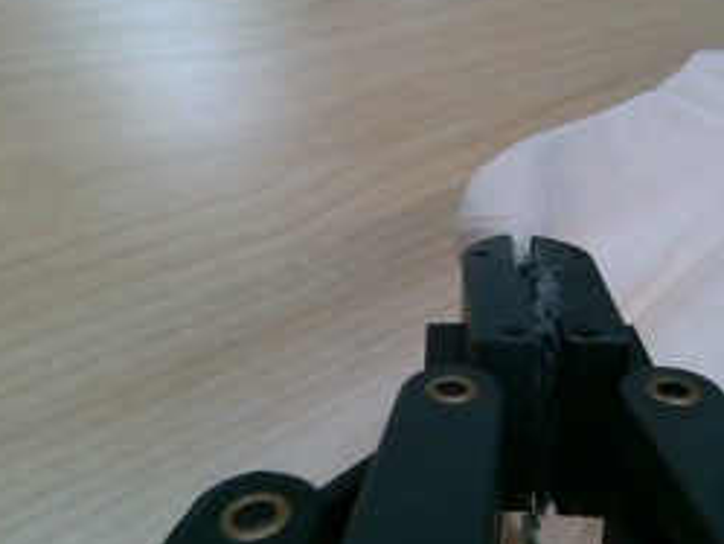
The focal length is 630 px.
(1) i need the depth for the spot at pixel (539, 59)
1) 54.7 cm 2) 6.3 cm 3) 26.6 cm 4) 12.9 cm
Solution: 3) 26.6 cm
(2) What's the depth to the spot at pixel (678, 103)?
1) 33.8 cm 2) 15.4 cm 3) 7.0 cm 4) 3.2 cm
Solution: 2) 15.4 cm
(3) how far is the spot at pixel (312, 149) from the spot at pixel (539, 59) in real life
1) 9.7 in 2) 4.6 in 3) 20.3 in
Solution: 2) 4.6 in
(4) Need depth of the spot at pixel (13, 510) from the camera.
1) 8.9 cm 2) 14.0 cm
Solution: 2) 14.0 cm
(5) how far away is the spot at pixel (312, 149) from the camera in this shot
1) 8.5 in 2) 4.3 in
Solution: 1) 8.5 in
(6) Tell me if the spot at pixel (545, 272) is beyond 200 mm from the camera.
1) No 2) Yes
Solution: 1) No
